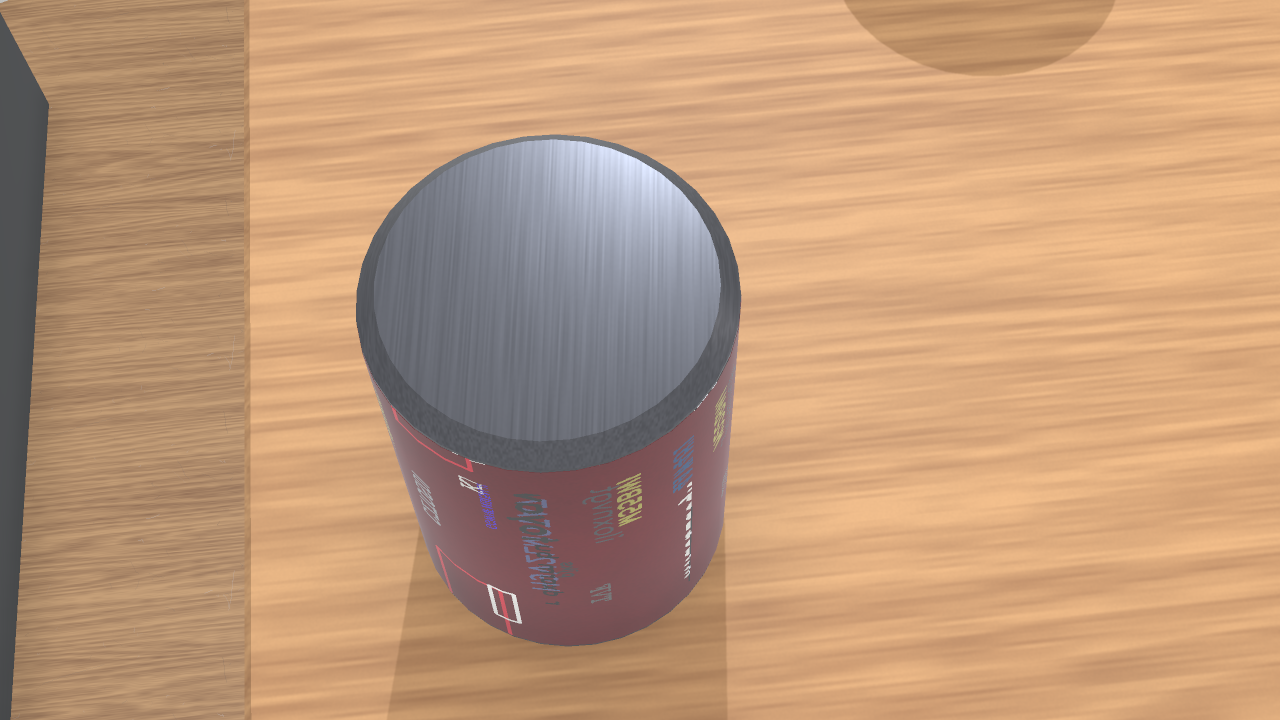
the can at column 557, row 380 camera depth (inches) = 12.6
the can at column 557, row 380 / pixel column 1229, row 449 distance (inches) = 7.8
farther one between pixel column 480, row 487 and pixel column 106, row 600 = pixel column 106, row 600
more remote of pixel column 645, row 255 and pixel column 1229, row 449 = pixel column 1229, row 449
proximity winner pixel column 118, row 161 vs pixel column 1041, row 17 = pixel column 1041, row 17
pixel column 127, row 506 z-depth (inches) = 49.4
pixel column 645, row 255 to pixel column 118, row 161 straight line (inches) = 45.2
